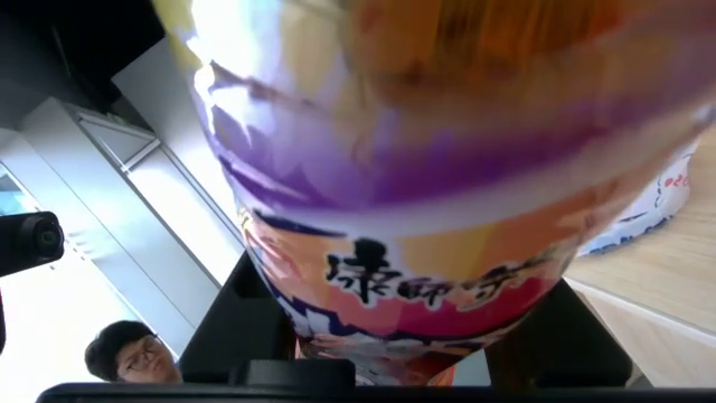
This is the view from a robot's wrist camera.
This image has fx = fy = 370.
**Question:** Looking at this photo, is the spot at column 599, row 277 or the spot at column 226, row 318 farther from where the picture was taken?
**Answer:** The spot at column 599, row 277.

**Question:** Find the depth of the spot at column 627, row 240. Give it in cm.
**Answer:** Close to 44.8 cm.

**Question:** How far away does the spot at column 616, row 275 sit from the point where this was shot? Give it in cm.
**Answer:** 41.9 cm.

**Question:** What distance separates the spot at column 648, row 341 from the camera? Give it in cm.
**Answer:** The spot at column 648, row 341 sits about 42.8 cm away.

**Question:** Tell me how far into the scene the spot at column 669, row 214 sits, measured from the camera. Give it in cm.
**Answer:** About 42.5 cm.

**Question:** distance from the spot at column 627, row 240 to the spot at column 648, row 341? Give it in cm.
**Answer:** ~11.8 cm

**Question:** What is the depth value of the spot at column 616, row 232? Give it in cm.
**Answer:** Maybe 44.2 cm.

**Question:** Estimate, in the real 3D scene, the distance from the spot at column 616, row 275 to the spot at column 599, row 277. Give it in cm.
**Answer:** It comes to 2.1 cm.

